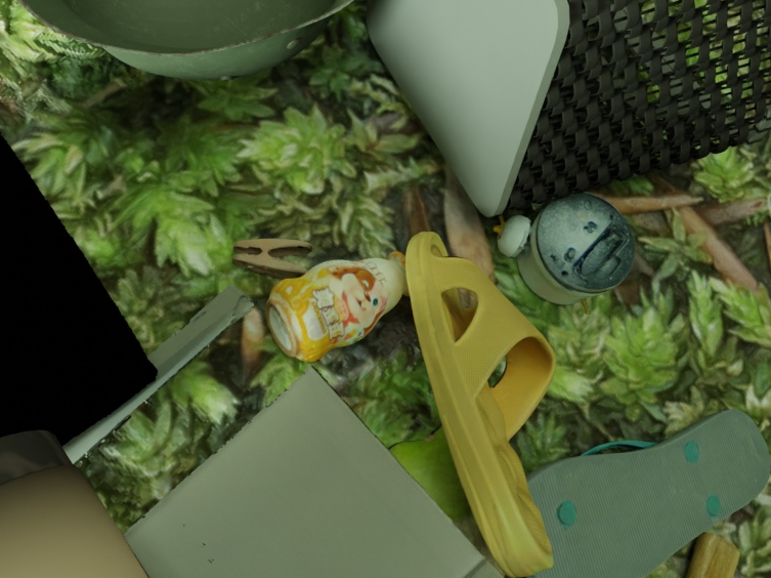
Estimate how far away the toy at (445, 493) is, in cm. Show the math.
Endpoints: (439, 429), (488, 556)
Real size ≈ 9.7 cm
Size in pixels = √((488 - 439)² + (556 - 429)²) = 136 px
Focal length ≈ 940 px
Distance from the camera = focal length × real size / size in pixels = 940 × 9.7 / 136 = 67.0 cm
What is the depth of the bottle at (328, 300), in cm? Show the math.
Endpoints: (270, 332), (405, 274)
Real size ≈ 10.7 cm
Size in pixels = √((405 - 270)² + (332 - 274)²) = 147 px
Distance from the camera = focal length × real size / size in pixels = 940 × 10.7 / 147 = 68.4 cm
